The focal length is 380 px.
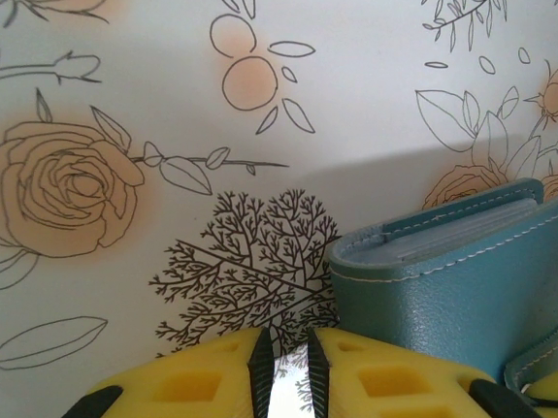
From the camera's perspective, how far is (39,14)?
0.066 metres

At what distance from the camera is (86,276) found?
76 millimetres

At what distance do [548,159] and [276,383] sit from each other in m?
0.112

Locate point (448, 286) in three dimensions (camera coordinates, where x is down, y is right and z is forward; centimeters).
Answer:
(1.7, 3.7, 8.2)

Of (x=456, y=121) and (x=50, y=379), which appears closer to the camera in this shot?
(x=50, y=379)

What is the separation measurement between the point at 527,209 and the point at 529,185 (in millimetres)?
16

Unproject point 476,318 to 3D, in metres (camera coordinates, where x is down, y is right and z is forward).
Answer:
(0.026, 0.047, 0.088)

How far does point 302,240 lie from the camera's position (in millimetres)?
93

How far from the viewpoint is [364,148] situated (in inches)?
3.74

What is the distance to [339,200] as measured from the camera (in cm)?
9.5

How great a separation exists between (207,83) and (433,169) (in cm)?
6.6

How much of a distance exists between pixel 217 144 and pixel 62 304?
0.146ft

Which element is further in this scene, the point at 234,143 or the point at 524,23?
the point at 524,23

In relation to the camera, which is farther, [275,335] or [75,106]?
[275,335]

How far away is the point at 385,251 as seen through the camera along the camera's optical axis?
9.2cm

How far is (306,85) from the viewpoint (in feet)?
0.284

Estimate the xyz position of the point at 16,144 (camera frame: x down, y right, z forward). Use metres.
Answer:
(-0.012, -0.047, 0.068)

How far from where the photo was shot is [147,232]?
0.079 metres

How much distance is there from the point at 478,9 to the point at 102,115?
0.101 m

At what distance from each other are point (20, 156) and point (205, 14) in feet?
0.145

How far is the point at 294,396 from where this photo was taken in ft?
0.328
